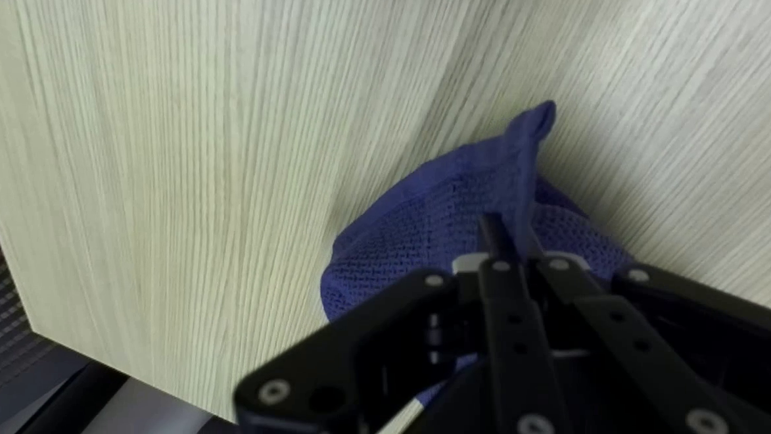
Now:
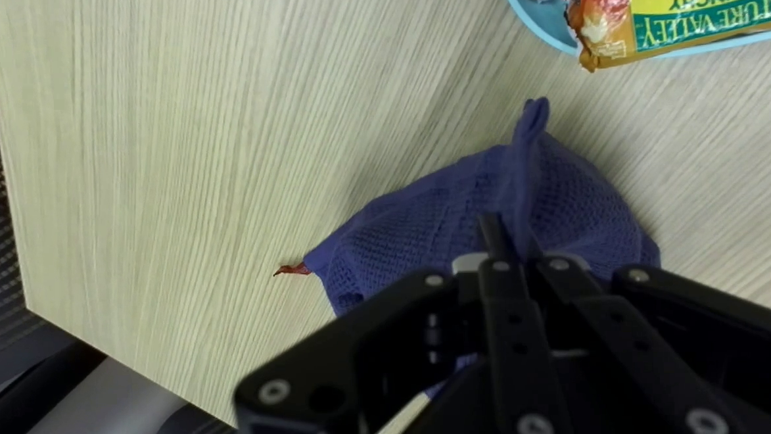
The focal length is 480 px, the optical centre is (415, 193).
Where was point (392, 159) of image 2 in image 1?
[415, 115]
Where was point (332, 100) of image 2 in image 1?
[333, 48]
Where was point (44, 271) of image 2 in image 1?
[42, 290]
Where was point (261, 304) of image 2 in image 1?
[279, 304]
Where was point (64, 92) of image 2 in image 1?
[21, 82]
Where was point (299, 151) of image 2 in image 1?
[300, 119]
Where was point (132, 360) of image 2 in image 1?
[150, 376]
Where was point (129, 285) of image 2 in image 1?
[133, 296]
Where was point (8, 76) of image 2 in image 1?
out of view
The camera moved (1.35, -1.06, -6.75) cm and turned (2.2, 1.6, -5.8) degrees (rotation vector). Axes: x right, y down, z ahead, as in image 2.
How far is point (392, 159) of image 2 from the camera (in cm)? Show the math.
Match in image 1: (415, 115)
Lens distortion: small
Without the rotation = (415, 115) rotated by (-2.2, -1.6, 5.8) degrees = (409, 133)
Parallax in y = 133 - 159 = -26 px
Pixels from centre = 133 - 193 = -60 px
Depth = (focal length * move down - pixels from centre * move ahead) / parallax = (480 * (-1.06) - (-60) * (-6.75)) / (-26) = (-508.8 - 405) / (-26) = -913.8 / (-26) = 35.1 cm
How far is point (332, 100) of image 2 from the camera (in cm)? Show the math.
Match in image 1: (333, 48)
Lens distortion: small
Without the rotation = (333, 48) rotated by (-2.2, -1.6, 5.8) degrees = (334, 59)
Parallax in y = 59 - 100 = -41 px
Pixels from centre = 59 - 193 = -134 px
Depth = (focal length * move down - pixels from centre * move ahead) / parallax = (480 * (-1.06) - (-134) * (-6.75)) / (-41) = (-508.8 - 904.5) / (-41) = -1413.3 / (-41) = 34.5 cm
